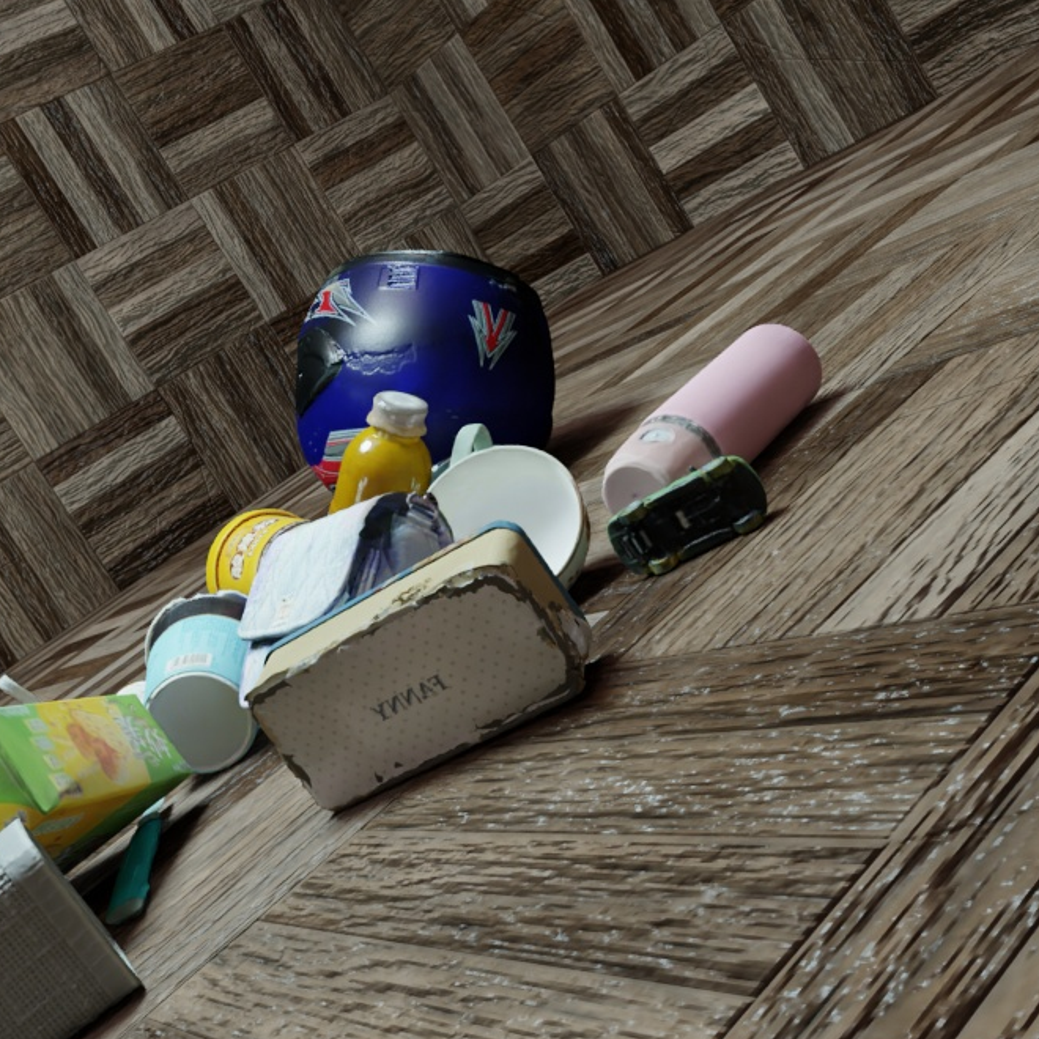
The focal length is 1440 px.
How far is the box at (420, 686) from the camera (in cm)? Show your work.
Edges: (279, 754), (567, 591)
Physical size across the view ≈ 16.9 cm
Size in pixels = sqrt((567 - 279)^2 + (754 - 591)^2) = 331 px
Distance from the camera = focal length * physical size / size in pixels = 1440 * 16.9 / 331 = 73.5 cm
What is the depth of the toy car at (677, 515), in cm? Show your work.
Edges: (616, 553), (761, 481)
Physical size across the view ≈ 9.1 cm
Size in pixels = sqrt((761 - 616)^2 + (553 - 481)^2) = 162 px
Distance from the camera = focal length * physical size / size in pixels = 1440 * 9.1 / 162 = 80.9 cm
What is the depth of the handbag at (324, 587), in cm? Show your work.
Edges: (238, 687), (447, 521)
Physical size across the view ≈ 16.6 cm
Size in pixels = sqrt((447 - 238)^2 + (687 - 521)^2) = 267 px
Distance from the camera = focal length * physical size / size in pixels = 1440 * 16.6 / 267 = 89.5 cm
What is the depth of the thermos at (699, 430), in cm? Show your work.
Edges: (612, 513), (810, 343)
Physical size across the view ≈ 16.5 cm
Size in pixels = sqrt((810 - 612)^2 + (513 - 343)^2) = 261 px
Distance from the camera = focal length * physical size / size in pixels = 1440 * 16.5 / 261 = 91.0 cm
